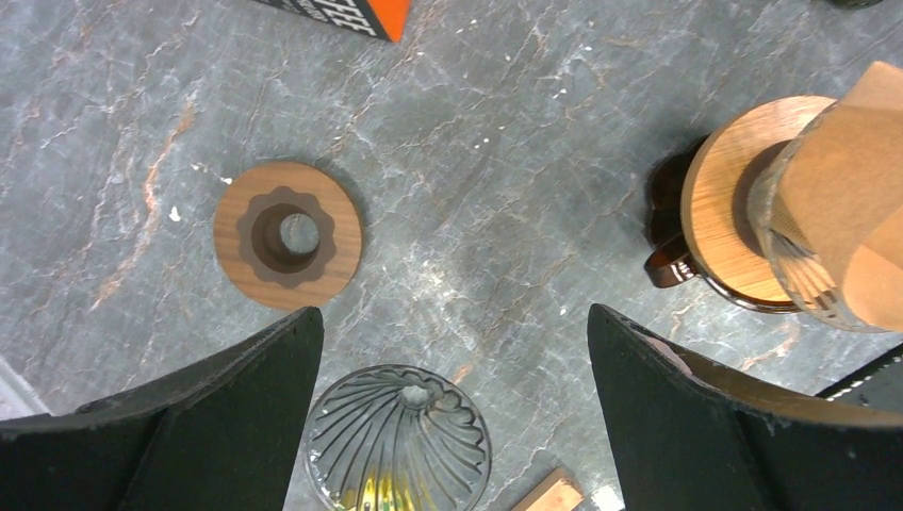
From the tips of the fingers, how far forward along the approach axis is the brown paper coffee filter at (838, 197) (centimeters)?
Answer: roughly 3.3 centimeters
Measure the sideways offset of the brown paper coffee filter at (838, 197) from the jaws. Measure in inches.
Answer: 5.2 inches to the right
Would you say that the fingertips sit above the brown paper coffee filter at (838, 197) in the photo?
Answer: no
